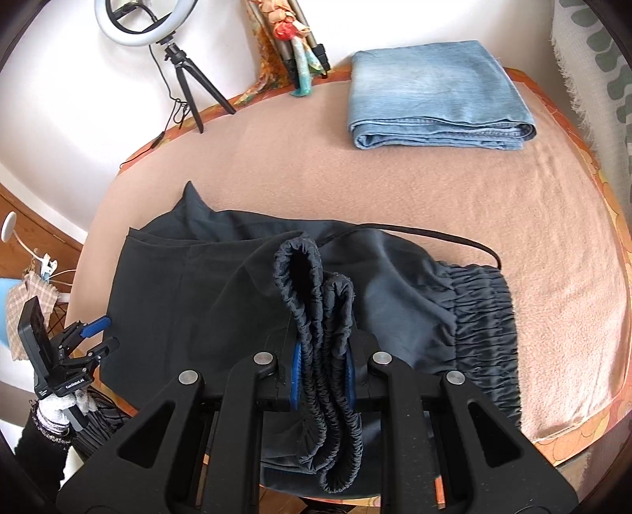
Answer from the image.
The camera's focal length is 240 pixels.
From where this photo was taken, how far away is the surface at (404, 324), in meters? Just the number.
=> 0.124
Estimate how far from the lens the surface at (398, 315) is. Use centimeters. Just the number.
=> 12.5
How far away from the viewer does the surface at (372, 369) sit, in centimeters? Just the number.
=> 6.8
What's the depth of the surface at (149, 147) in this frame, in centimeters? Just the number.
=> 54.0
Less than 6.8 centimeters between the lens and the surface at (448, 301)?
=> No.
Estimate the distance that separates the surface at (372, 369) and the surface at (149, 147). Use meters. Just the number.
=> 0.771
